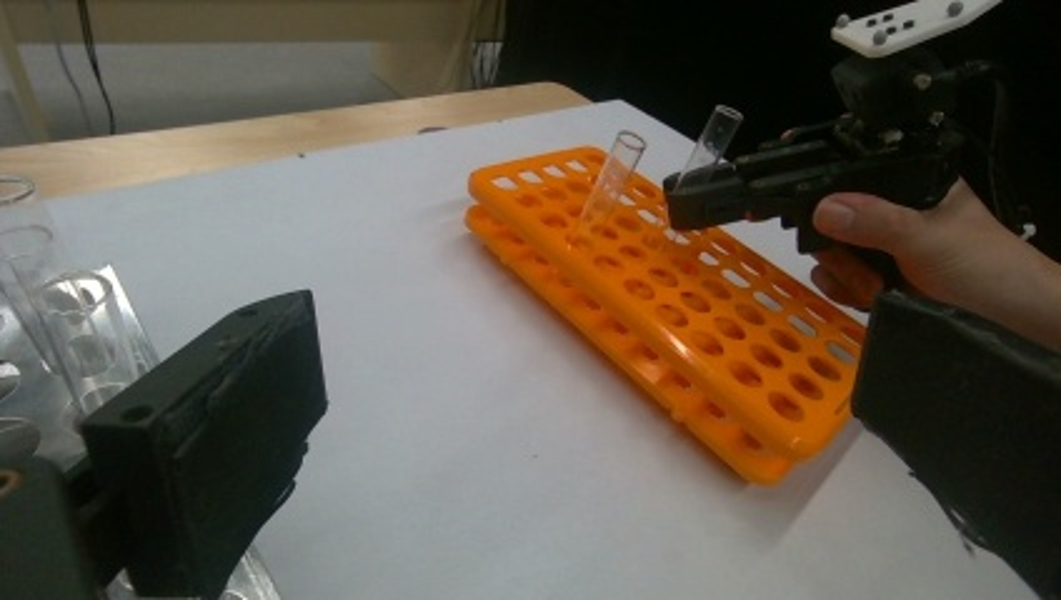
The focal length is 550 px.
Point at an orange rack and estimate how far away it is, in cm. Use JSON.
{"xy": [731, 343], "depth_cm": 27.0}
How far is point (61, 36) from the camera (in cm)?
114.6
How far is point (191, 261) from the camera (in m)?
0.293
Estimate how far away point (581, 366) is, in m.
0.304
